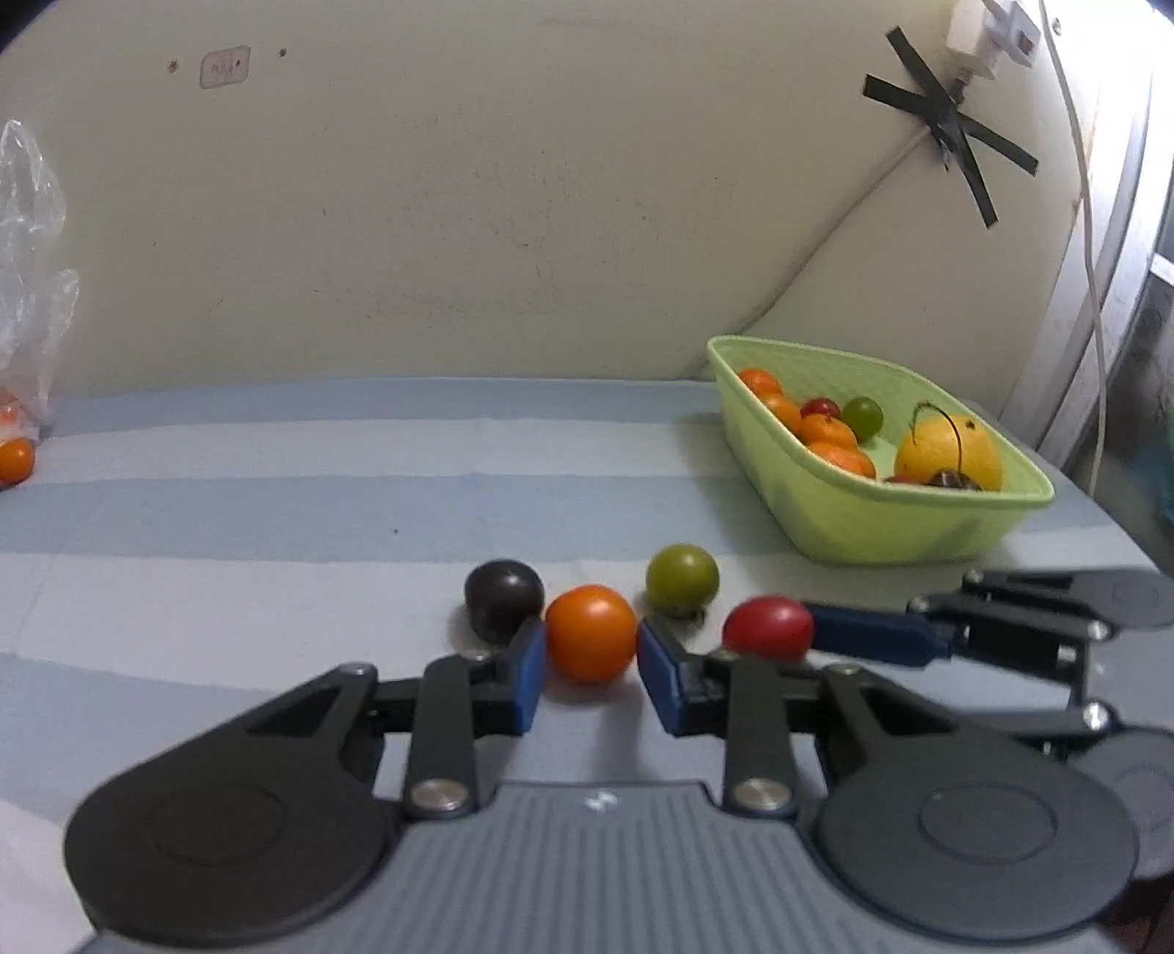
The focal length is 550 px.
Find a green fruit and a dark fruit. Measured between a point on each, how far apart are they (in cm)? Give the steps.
Green fruit: at (682, 577), depth ≈ 17.9 cm
Dark fruit: at (503, 591), depth ≈ 16.3 cm
Difference across the image ≈ 5.7 cm
Depth difference = 17.9 - 16.3 = 1.6 cm
Straight-line distance = √(difference across the image² + depth difference²) = √(5.7² + 1.6²) = 5.9 cm
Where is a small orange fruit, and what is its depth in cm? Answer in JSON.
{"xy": [817, 428], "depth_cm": 26.7}
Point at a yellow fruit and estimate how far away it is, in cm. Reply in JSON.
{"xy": [927, 452], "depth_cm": 24.0}
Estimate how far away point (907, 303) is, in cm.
38.4
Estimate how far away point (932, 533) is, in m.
0.207
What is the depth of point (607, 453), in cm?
28.0
